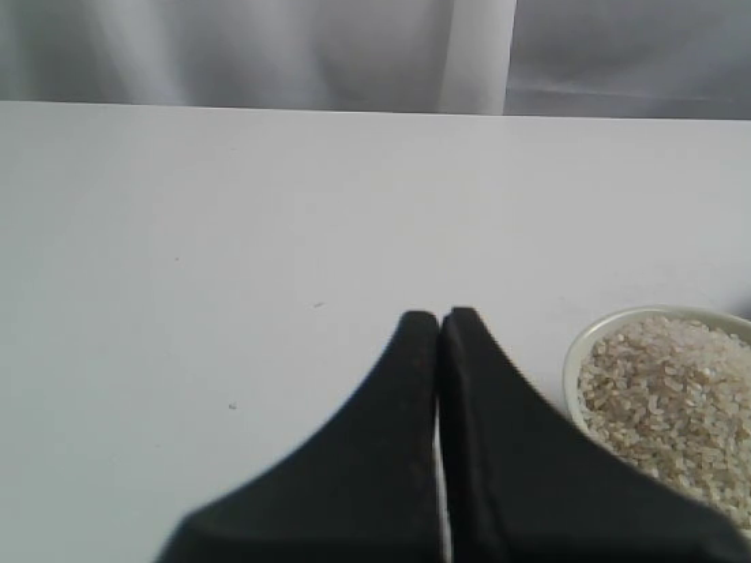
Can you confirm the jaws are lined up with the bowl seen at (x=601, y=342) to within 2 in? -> no
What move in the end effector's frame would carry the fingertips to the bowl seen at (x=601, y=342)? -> right by 3.2 in; down by 4.2 in; forward by 7.2 in
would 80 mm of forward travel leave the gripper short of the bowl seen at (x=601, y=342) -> yes
